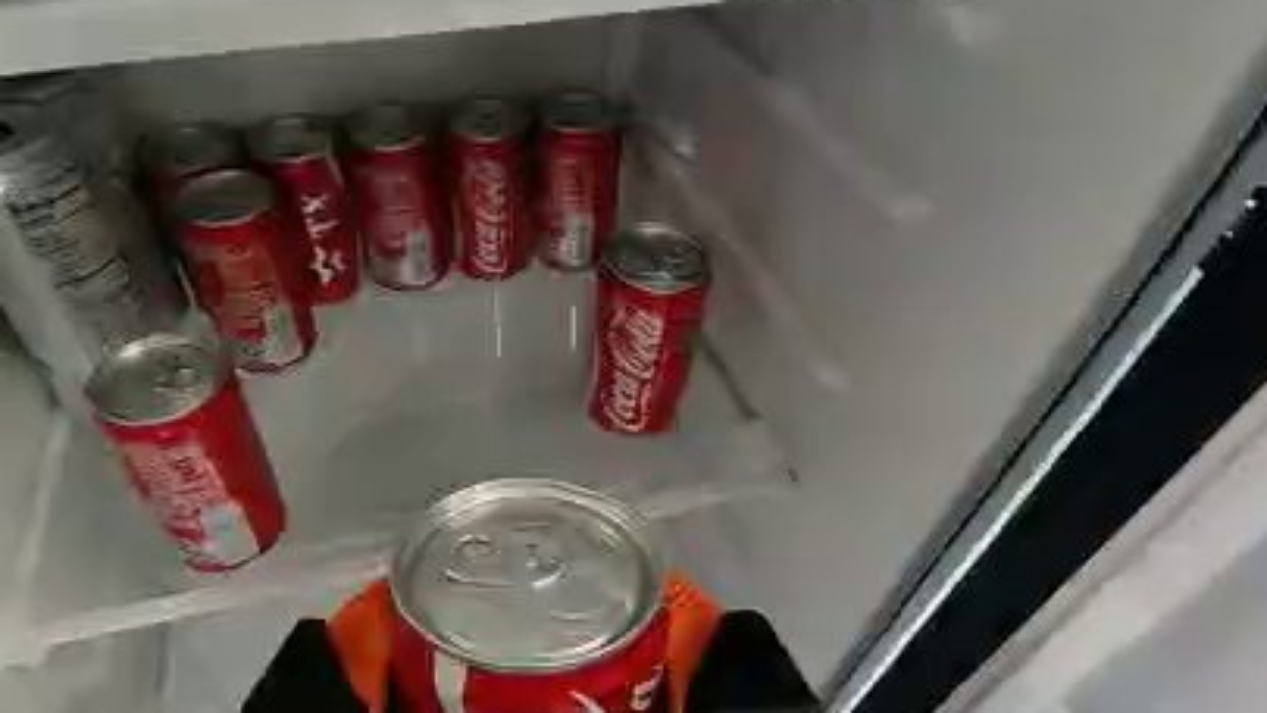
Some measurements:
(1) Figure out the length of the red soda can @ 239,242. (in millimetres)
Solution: 110
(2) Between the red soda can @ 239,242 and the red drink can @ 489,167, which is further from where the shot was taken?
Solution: red drink can
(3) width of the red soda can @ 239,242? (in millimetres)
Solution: 61
